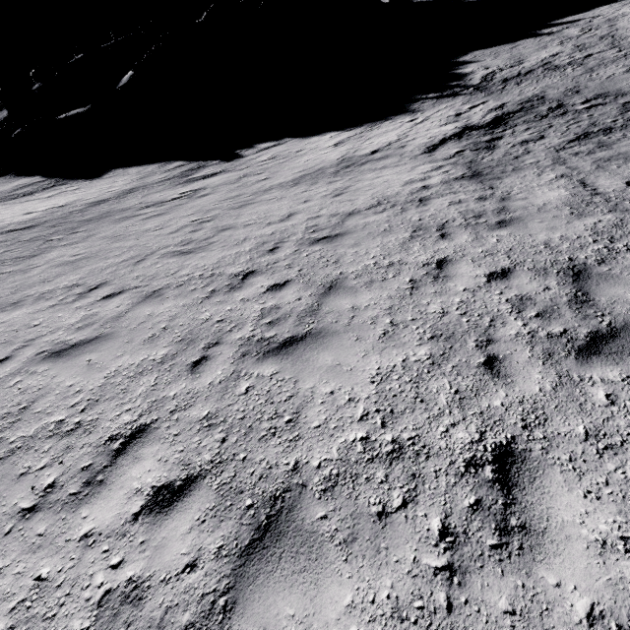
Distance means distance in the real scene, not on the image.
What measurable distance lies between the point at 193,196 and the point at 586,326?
1598 cm

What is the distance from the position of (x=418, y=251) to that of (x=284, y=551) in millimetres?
5889

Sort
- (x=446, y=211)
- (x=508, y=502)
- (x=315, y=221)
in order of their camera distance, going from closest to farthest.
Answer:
(x=508, y=502)
(x=446, y=211)
(x=315, y=221)

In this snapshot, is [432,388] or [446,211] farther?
[446,211]

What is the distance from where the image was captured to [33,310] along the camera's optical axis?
7.48 m

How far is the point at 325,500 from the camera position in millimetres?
2930

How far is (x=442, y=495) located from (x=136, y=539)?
2.83 meters

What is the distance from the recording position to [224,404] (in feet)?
13.5

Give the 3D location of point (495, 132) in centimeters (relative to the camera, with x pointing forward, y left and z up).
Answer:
(1410, -809, 817)

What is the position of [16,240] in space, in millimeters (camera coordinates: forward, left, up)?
(13773, 13063, 3250)

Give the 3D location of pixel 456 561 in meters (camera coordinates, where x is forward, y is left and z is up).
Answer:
(2.41, -1.08, -1.89)

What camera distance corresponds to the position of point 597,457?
9.41 ft

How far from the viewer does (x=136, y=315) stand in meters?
6.45

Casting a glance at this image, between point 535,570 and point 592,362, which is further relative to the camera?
point 592,362

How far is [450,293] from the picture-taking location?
535cm

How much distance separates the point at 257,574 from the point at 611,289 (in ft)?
19.6

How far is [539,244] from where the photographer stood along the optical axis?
6199 millimetres

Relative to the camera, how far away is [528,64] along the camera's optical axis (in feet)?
72.8

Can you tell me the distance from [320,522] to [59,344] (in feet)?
19.7

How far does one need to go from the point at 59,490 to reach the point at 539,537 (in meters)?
4.66

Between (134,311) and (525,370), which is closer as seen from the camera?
(525,370)

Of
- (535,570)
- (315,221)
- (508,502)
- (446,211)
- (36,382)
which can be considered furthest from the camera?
(315,221)

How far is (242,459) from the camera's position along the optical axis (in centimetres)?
342
